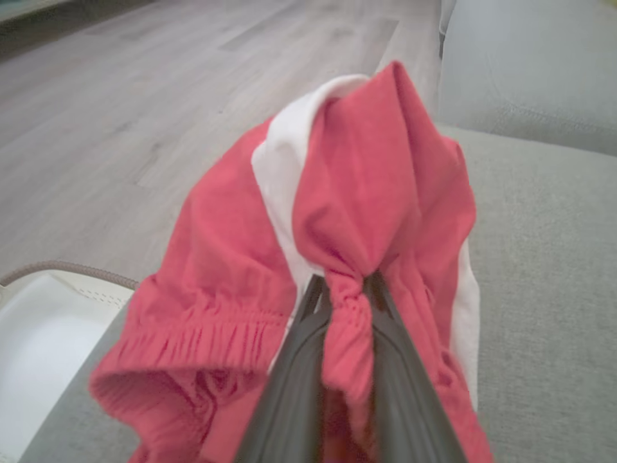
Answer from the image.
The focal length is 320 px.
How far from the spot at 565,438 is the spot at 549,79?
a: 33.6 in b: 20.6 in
b

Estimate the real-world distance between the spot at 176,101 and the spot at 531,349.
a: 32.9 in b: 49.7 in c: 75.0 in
b

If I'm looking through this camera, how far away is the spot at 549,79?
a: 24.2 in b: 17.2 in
b

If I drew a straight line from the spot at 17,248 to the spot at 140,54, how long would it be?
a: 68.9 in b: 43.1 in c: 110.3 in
b

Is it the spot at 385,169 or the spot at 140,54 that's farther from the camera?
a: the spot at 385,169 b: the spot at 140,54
b

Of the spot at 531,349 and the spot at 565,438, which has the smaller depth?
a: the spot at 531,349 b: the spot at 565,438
b

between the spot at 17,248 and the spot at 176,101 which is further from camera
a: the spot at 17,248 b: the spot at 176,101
b

